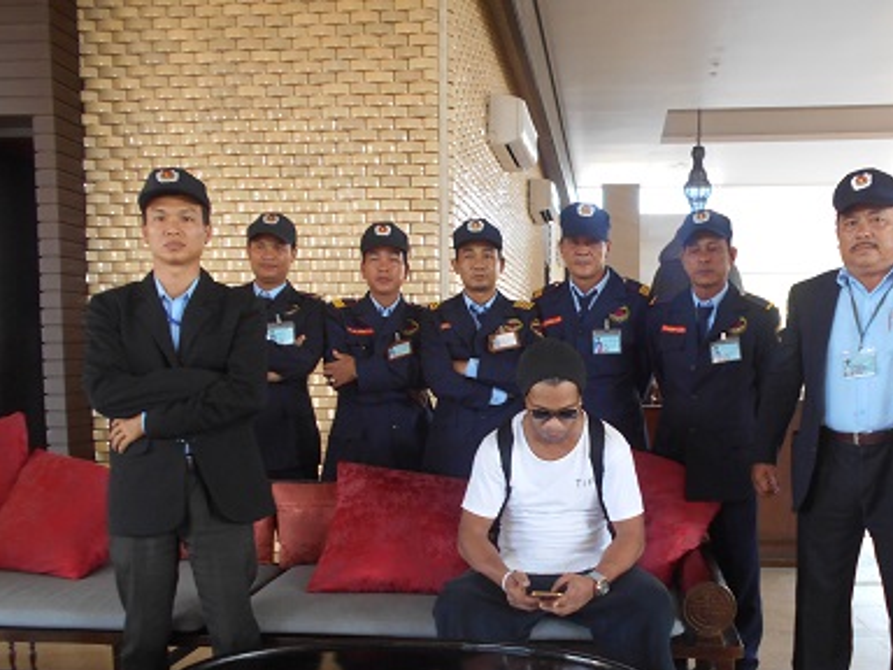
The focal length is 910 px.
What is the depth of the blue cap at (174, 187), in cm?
235.5
